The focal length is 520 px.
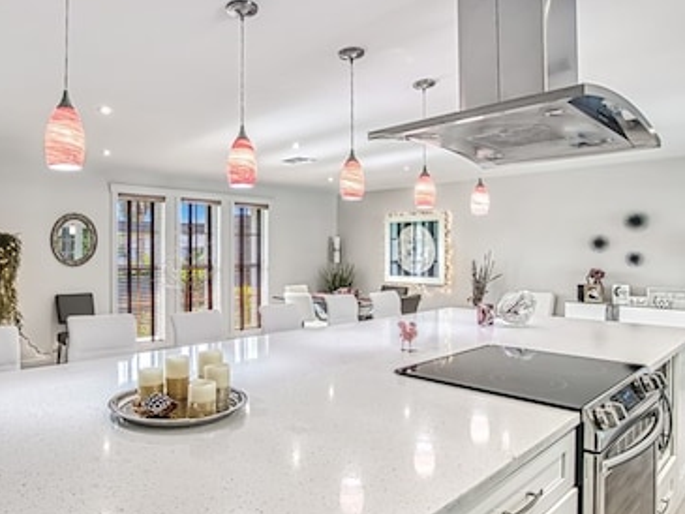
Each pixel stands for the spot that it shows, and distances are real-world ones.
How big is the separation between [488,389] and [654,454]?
792mm

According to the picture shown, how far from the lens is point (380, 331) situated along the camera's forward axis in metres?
3.14

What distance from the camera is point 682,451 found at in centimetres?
298

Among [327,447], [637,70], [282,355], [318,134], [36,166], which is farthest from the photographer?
[36,166]

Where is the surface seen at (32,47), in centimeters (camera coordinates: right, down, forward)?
(-166, -111, 267)

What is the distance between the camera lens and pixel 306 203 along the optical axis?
884cm

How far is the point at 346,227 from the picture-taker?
9.33 m

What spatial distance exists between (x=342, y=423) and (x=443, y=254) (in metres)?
6.79

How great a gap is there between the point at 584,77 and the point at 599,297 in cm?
373

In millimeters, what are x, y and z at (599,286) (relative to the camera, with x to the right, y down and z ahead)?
(2970, 373, 6573)

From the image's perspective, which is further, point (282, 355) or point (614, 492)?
point (282, 355)

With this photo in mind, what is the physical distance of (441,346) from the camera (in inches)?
105

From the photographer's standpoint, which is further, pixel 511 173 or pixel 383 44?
pixel 511 173

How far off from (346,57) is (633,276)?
502 cm

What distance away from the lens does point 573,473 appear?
5.14 ft

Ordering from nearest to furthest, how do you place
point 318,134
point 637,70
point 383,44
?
point 383,44 < point 637,70 < point 318,134

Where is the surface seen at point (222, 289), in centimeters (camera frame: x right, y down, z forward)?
(-179, 49, 744)

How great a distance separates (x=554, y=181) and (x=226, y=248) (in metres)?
4.47

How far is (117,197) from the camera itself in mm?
6411

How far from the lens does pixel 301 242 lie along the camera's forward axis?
873 cm

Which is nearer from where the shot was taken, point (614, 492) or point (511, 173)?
point (614, 492)

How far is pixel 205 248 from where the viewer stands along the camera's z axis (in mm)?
7362

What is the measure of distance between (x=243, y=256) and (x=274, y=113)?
13.5 feet
